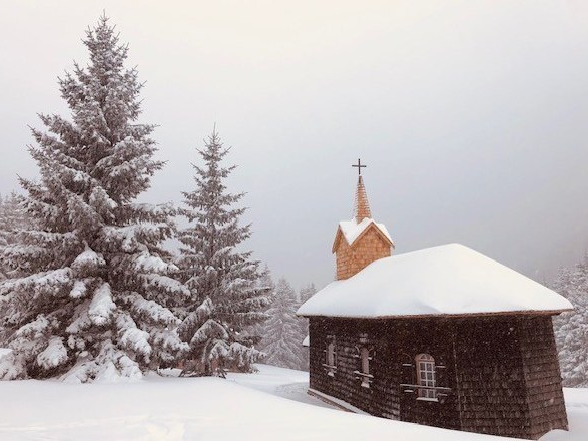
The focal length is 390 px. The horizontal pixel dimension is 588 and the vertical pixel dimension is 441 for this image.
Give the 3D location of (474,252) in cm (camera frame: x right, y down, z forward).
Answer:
(721, 127, 1562)

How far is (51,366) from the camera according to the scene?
1029 centimetres

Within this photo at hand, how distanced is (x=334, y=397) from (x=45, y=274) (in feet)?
43.4

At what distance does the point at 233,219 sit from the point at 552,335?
1560 cm

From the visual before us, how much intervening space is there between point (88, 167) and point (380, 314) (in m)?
10.5

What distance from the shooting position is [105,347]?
11.1 meters

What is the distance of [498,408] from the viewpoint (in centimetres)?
1176

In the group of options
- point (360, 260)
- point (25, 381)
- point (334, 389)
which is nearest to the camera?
point (25, 381)

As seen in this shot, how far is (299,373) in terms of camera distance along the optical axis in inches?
1206

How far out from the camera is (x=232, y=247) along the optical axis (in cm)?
2178

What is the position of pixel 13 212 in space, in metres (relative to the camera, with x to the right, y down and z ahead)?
(-27.42, -0.72, 38.97)

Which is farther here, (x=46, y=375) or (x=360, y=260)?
(x=360, y=260)

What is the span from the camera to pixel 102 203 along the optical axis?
1148cm

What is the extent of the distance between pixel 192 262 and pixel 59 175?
10.3m

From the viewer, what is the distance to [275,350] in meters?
45.4

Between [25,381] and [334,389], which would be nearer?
[25,381]

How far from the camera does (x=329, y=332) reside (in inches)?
754

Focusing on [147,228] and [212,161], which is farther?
[212,161]

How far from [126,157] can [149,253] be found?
3120 millimetres

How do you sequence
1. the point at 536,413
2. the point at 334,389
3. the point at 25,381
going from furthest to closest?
1. the point at 334,389
2. the point at 536,413
3. the point at 25,381

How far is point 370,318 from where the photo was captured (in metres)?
13.6

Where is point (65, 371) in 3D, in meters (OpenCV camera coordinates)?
(-6.42, 4.25, 11.19)

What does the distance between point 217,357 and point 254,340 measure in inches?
102
